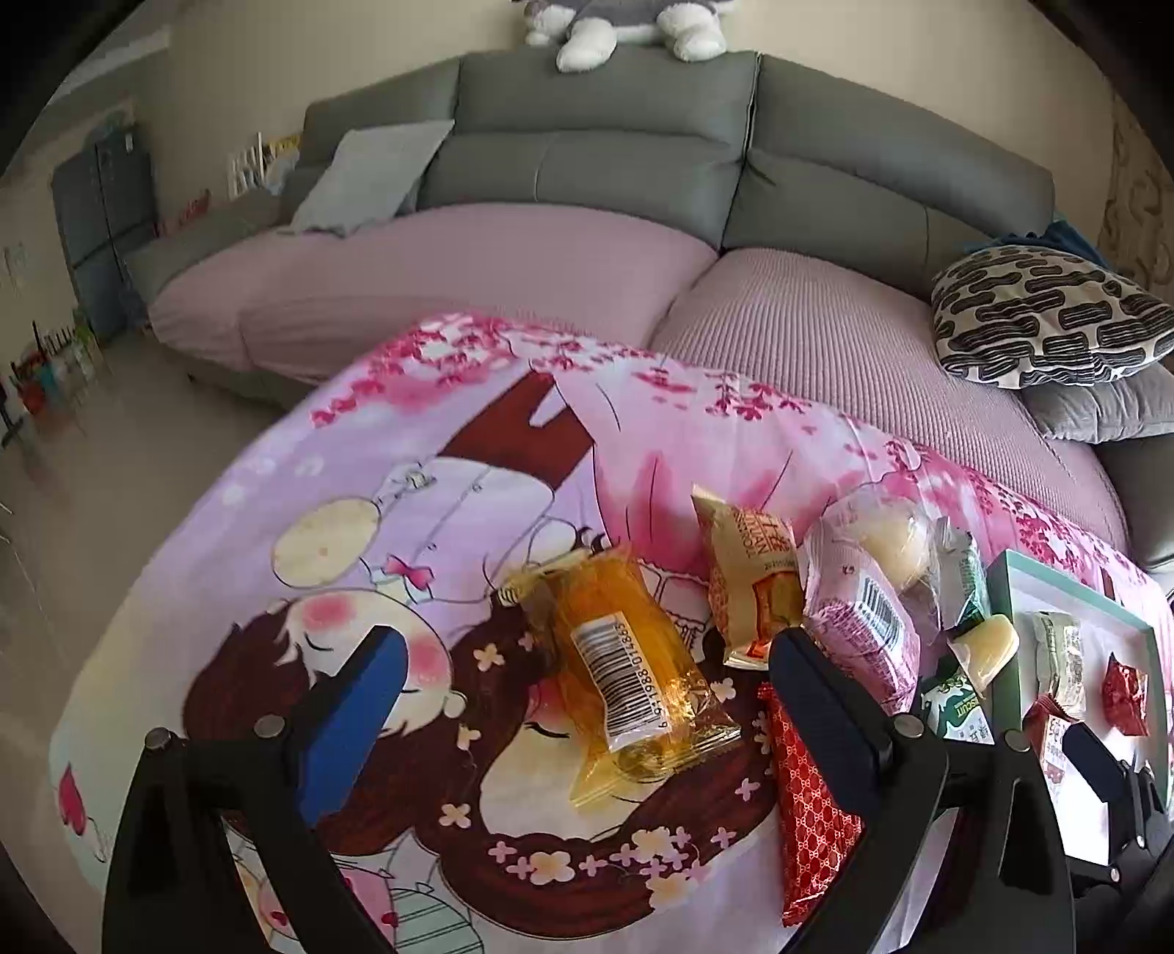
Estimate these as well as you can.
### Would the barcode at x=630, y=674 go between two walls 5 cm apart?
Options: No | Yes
Yes

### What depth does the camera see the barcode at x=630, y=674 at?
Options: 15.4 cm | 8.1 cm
15.4 cm

